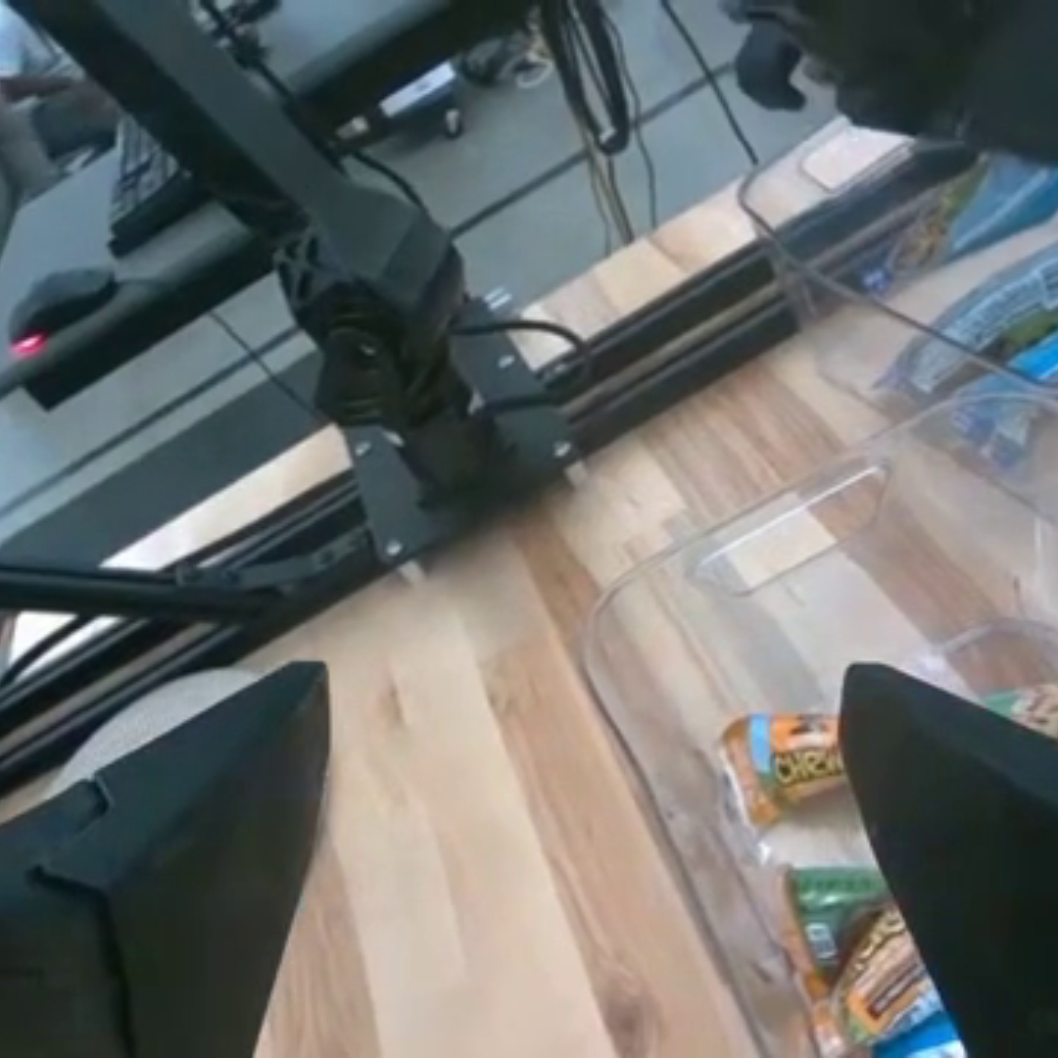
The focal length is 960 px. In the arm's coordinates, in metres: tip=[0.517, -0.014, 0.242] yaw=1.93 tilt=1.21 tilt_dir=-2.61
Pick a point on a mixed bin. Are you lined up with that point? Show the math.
Mixed bin: pixel (789, 589)
Spot straight below the gripper: below the image
Offset right in the image ≈ 0.018 m
Offset up in the image ≈ 0.224 m
Image right, in the arm's axes = (cos(yaw), sin(yaw)) = (cos(1.93), sin(1.93)) = (-0.352, 0.936)
Image up, in the arm's axes = (-sin(yaw), cos(yaw)) = (-0.936, -0.352)
Move = offset right × image right + offset up × image up = 0.018 × (-0.352, 0.936) + 0.224 × (-0.936, -0.352) = (-0.216, -0.062) m
Target = tip + move = (0.517, -0.014) + (-0.216, -0.062) = (0.301, -0.076) m
Distance to move = √((-0.216)² + (-0.062)²) = 0.225 m
Lined up (within 0.02 m)? 0.225 ≥ 0.02, so no
